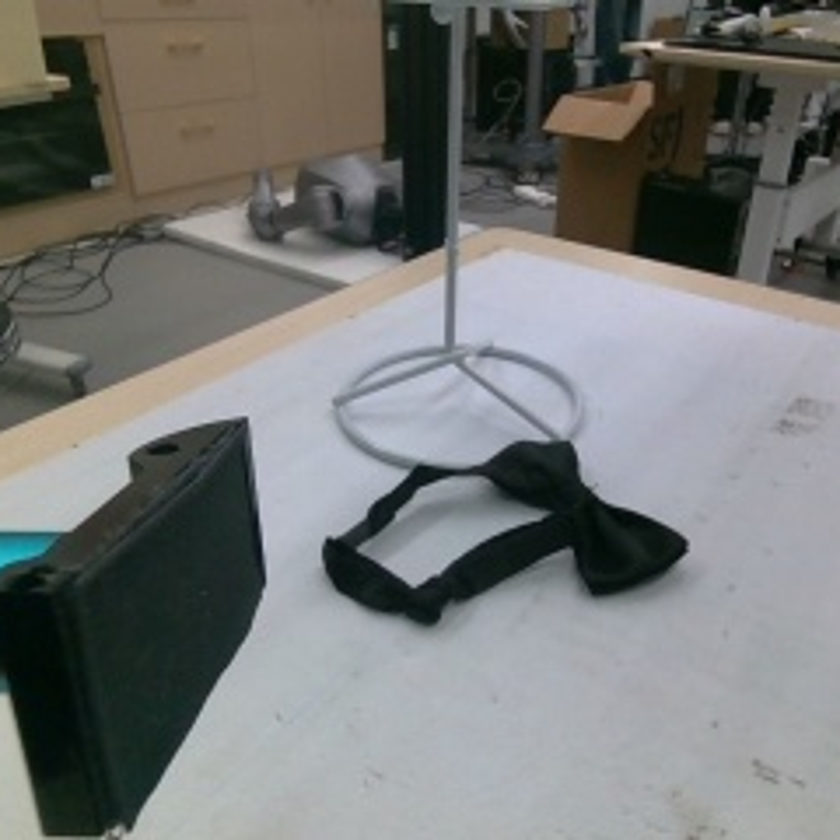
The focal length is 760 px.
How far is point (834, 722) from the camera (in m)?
0.256
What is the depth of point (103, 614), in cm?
5.8
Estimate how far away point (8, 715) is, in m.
0.245
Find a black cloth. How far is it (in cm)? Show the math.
Location: (624, 544)
Edge pixels: (324, 559), (624, 507)
Size in pixels = √((624 - 324)² + (559 - 507)²) = 304 px
True size ≈ 12.8 cm
Depth = focal length × true size / size in pixels = 760 × 12.8 / 304 = 32.0 cm
